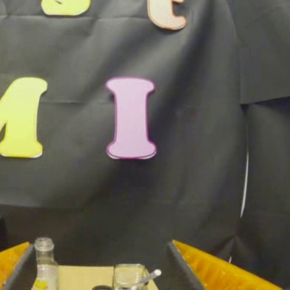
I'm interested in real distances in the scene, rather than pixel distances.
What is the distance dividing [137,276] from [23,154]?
53.2cm

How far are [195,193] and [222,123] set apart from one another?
0.30m

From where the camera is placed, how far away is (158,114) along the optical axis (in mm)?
859

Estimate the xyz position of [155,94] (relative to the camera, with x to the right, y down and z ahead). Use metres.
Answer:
(0.040, -0.194, 0.865)

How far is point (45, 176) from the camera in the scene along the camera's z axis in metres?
0.75

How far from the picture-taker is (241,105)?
95.4 centimetres

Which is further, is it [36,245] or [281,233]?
[281,233]

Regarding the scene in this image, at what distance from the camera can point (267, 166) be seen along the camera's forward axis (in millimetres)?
815

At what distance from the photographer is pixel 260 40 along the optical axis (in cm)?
85.5

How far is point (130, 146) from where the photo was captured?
82.5 cm

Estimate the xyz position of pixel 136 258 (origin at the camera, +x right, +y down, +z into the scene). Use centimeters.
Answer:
(-1.4, 43.9, 79.9)

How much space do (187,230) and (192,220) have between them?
4.2 cm

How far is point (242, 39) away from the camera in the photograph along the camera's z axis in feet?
3.15

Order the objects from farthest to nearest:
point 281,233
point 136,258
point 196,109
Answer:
1. point 196,109
2. point 136,258
3. point 281,233

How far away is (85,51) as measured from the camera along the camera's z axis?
826 millimetres

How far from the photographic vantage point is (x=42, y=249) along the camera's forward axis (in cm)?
43.4

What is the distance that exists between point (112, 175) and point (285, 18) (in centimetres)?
90.1

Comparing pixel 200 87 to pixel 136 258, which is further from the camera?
pixel 200 87

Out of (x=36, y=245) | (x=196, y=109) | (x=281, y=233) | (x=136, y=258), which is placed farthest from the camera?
(x=196, y=109)

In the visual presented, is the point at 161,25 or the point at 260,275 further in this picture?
the point at 161,25

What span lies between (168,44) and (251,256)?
932 mm

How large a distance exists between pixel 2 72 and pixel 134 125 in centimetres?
50.1

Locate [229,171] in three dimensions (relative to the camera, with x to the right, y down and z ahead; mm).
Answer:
(315, 108, 909)
